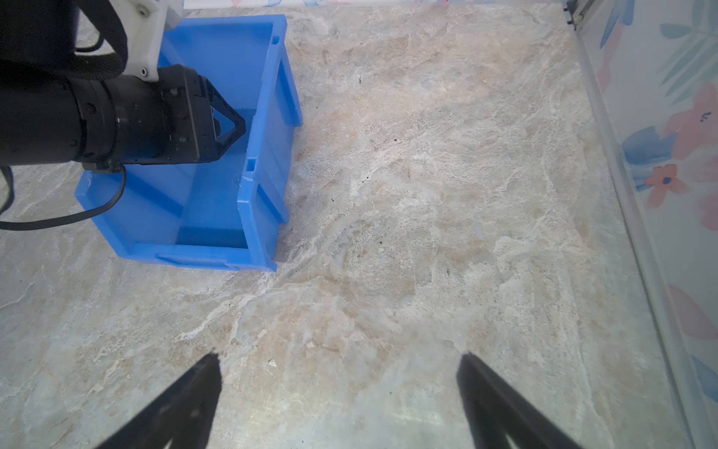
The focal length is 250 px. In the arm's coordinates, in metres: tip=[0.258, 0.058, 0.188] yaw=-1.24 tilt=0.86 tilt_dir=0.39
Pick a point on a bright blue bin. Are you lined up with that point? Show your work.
Bright blue bin: at (193, 216)
Where the gripper would land if it went straight down: (351, 345)
Gap right in the picture ~ -0.195 m
Gap up in the picture ~ 0.142 m
Picture right, in the arm's axes = (cos(yaw), sin(yaw)) = (cos(-1.24), sin(-1.24)) = (0.325, -0.946)
Picture up, in the arm's axes = (-sin(yaw), cos(yaw)) = (0.946, 0.325)
Move = gap right * picture right + gap up * picture up = -0.195 * (0.325, -0.946) + 0.142 * (0.946, 0.325) = (0.071, 0.231) m
Target = tip + move = (0.258, 0.058) + (0.071, 0.231) = (0.329, 0.289) m
Length of the move = sqrt(0.071**2 + 0.231**2) = 0.242 m
Lined up (within 0.02 m)? 0.242 >= 0.02, so no
